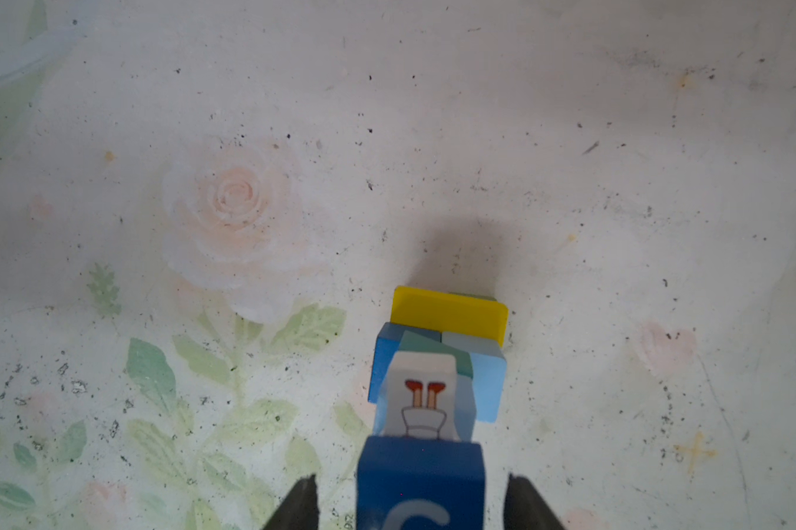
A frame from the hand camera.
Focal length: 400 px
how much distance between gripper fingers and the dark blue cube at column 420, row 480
0.4 inches

